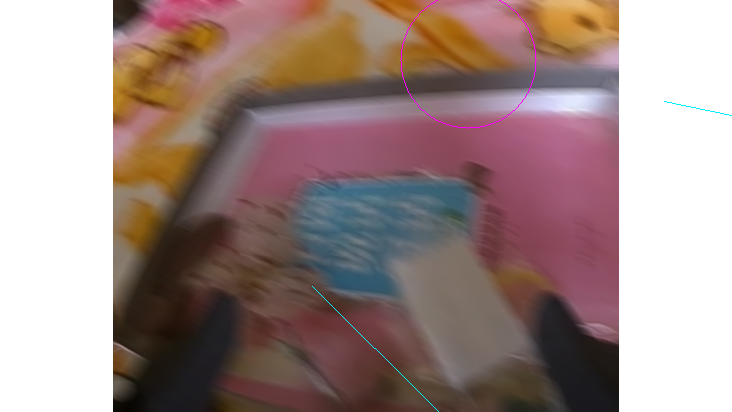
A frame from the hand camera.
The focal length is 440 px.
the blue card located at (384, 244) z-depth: 26 centimeters
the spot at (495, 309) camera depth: 18 centimeters
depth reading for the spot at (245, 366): 24 centimeters
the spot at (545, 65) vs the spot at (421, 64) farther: The spot at (421, 64)
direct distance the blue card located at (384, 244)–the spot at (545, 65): 20 centimeters
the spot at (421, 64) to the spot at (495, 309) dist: 25 centimeters
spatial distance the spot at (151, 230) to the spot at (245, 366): 17 centimeters
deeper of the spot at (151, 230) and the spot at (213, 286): The spot at (151, 230)
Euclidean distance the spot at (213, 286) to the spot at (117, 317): 7 centimeters
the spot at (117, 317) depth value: 24 centimeters
